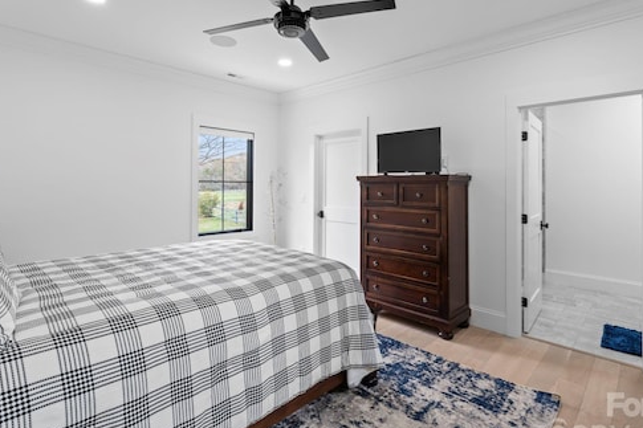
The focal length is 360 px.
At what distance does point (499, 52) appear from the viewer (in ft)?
10.1

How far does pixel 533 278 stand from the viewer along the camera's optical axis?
349 cm

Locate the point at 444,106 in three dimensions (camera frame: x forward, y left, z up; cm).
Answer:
(345, -121, 106)

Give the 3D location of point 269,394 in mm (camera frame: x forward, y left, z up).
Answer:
(1800, 251, -863)

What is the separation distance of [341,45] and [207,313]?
2.72 meters

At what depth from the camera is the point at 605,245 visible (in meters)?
4.42

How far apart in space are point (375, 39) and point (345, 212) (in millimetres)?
2133

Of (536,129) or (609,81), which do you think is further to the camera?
(536,129)

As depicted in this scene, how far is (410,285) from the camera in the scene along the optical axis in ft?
10.7

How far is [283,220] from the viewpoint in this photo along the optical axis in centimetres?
525

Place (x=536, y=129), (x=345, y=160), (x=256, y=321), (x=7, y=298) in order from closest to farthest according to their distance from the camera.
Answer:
1. (x=7, y=298)
2. (x=256, y=321)
3. (x=536, y=129)
4. (x=345, y=160)

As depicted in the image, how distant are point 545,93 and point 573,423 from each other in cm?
230

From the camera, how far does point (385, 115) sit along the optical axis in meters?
3.90

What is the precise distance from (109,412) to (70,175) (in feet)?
9.30

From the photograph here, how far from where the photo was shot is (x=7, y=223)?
3.05 metres

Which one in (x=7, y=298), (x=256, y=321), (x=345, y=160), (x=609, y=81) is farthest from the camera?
(x=345, y=160)

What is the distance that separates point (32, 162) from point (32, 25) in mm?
1150

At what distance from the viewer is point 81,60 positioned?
3.31 meters

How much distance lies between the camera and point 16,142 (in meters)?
3.04

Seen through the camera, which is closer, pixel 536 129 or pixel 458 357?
pixel 458 357

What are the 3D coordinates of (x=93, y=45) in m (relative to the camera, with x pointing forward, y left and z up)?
(3.29, 2.17, 1.61)

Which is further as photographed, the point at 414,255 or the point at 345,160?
the point at 345,160

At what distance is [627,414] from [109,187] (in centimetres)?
438
